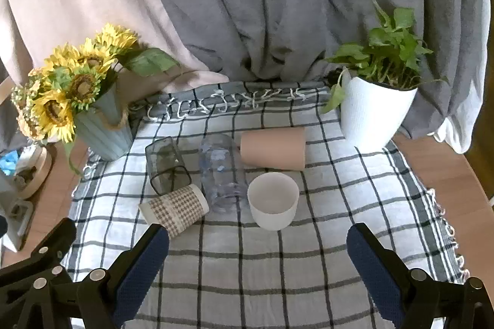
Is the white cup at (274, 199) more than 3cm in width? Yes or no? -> yes
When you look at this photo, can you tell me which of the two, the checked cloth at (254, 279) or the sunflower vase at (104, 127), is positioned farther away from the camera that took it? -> the sunflower vase
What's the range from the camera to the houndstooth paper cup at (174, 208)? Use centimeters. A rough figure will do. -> approx. 31cm
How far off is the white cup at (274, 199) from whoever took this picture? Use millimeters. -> approx. 290mm
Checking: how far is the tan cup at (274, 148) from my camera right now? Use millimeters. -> approx. 364mm
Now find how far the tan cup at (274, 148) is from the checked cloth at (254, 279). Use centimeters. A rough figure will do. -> approx. 20cm
